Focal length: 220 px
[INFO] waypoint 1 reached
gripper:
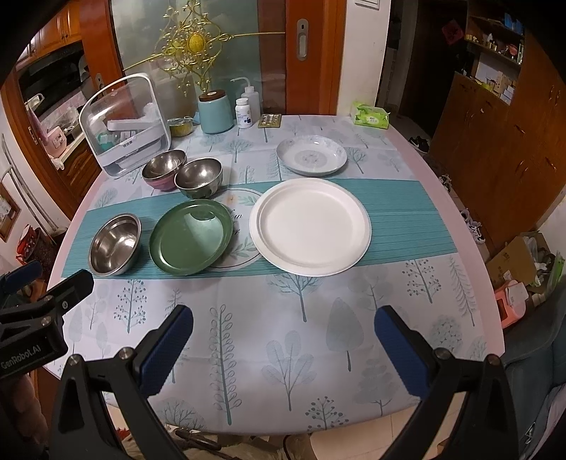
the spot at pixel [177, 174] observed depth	421 mm
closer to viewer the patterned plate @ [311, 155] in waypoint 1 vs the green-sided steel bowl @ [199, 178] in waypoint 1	The green-sided steel bowl
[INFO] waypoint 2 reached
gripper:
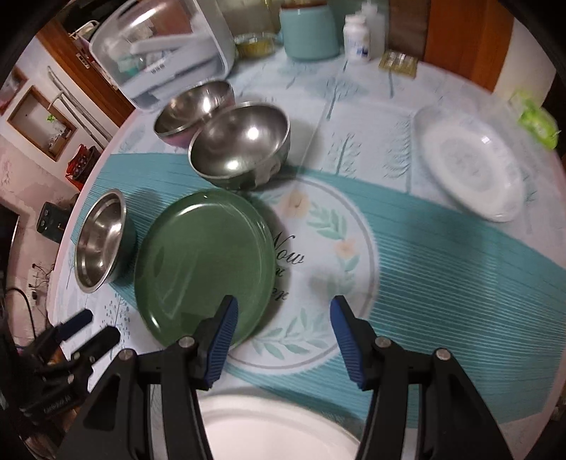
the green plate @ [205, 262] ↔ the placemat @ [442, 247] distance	243 mm
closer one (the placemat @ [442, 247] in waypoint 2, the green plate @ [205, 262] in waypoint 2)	The placemat
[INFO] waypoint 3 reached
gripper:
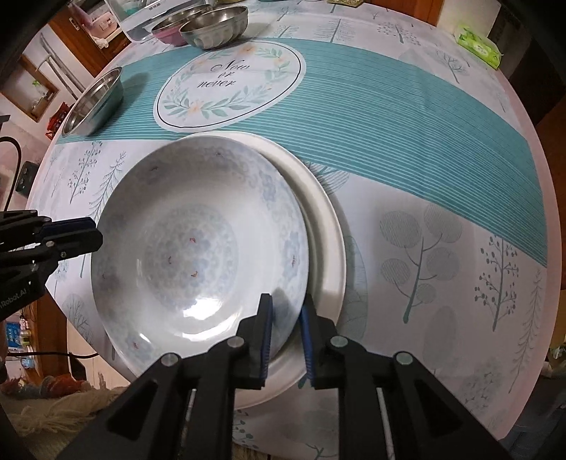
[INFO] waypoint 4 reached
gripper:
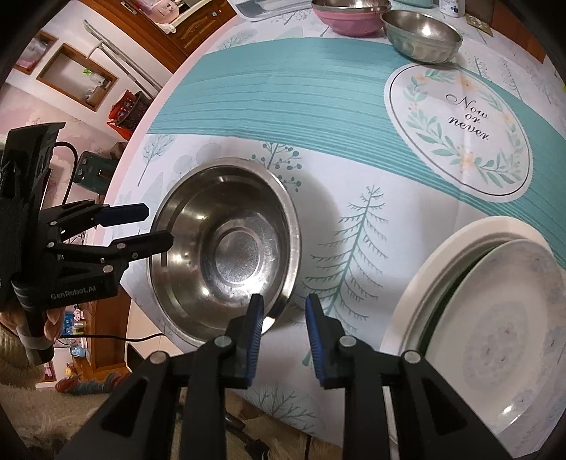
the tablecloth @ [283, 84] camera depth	219 mm
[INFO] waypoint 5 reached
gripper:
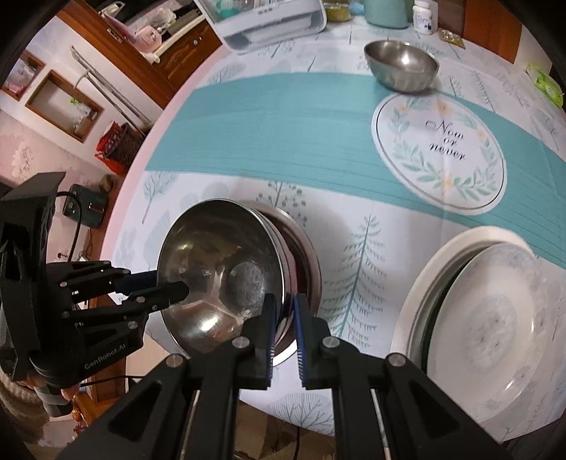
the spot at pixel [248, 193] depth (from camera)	250 mm
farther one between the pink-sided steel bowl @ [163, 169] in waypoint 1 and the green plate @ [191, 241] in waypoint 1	The pink-sided steel bowl
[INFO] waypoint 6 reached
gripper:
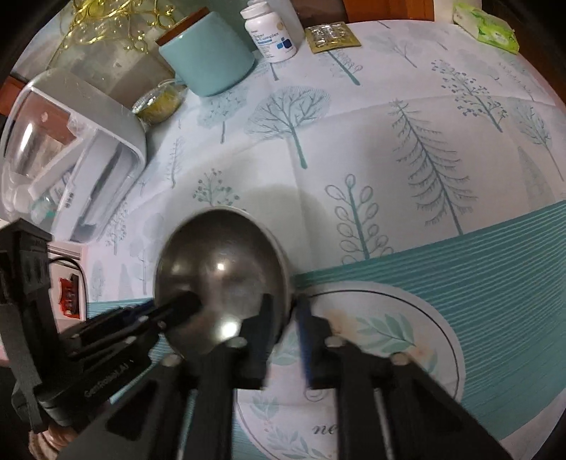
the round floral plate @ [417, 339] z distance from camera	121 mm
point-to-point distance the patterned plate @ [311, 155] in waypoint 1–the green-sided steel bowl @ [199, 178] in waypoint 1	290 mm
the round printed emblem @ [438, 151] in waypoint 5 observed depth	191 mm
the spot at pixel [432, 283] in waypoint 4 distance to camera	124 mm
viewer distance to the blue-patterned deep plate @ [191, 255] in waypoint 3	149 mm
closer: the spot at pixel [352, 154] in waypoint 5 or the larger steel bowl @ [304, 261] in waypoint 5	The larger steel bowl @ [304, 261] in waypoint 5
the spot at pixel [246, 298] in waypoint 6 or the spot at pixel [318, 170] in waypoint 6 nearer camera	The spot at pixel [246, 298] in waypoint 6
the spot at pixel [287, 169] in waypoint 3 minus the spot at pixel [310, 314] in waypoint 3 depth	47 mm
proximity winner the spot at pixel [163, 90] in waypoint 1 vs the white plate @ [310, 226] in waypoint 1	The white plate @ [310, 226] in waypoint 1
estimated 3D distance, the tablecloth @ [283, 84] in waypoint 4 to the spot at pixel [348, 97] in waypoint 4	89 mm
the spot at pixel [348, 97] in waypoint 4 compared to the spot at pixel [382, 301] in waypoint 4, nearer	The spot at pixel [382, 301] in waypoint 4
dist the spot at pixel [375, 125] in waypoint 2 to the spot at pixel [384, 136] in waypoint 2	22 mm
